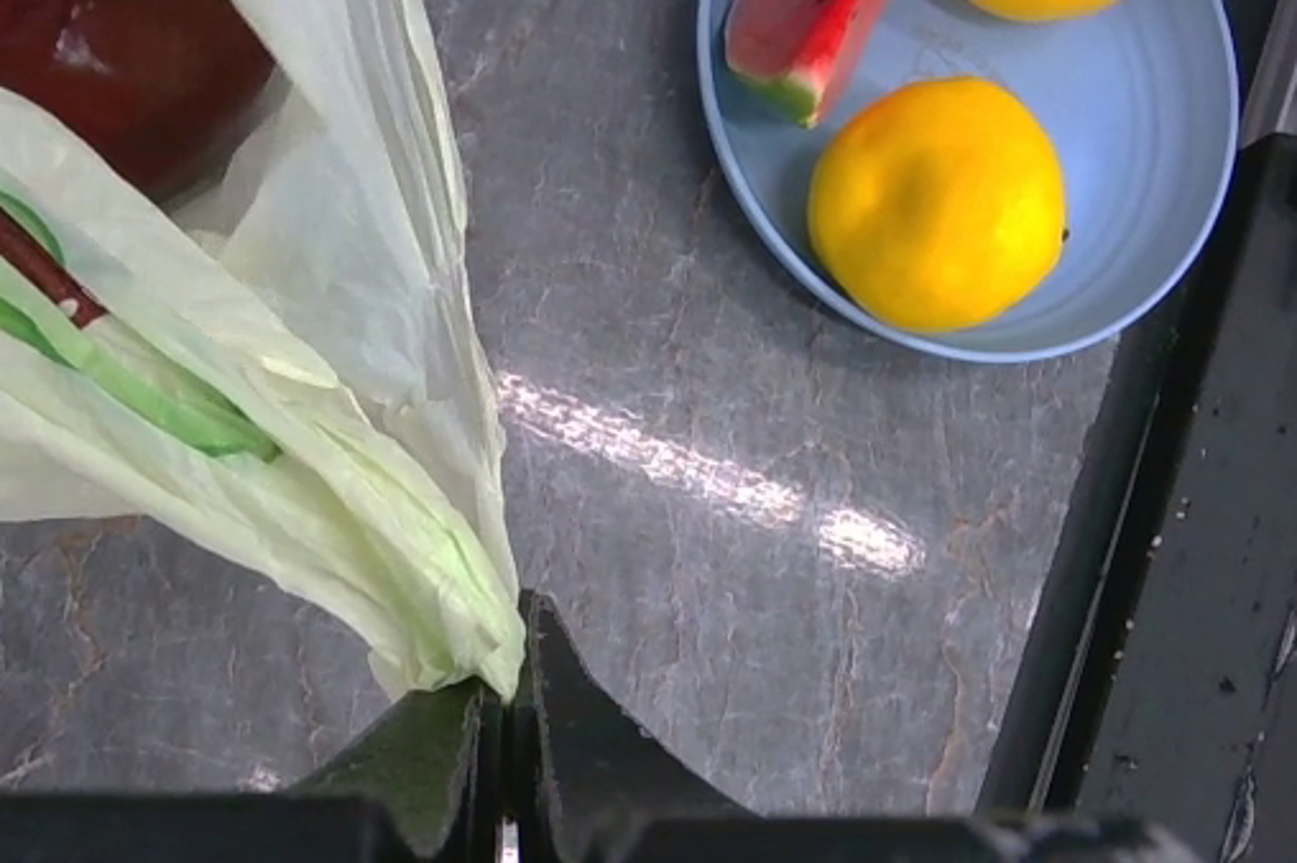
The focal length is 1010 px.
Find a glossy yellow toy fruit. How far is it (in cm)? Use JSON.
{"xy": [935, 195], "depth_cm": 27.9}
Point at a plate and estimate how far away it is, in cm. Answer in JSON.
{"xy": [1129, 88], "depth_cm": 36.3}
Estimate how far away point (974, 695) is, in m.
0.347
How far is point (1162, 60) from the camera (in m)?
0.359
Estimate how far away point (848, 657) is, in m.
0.338
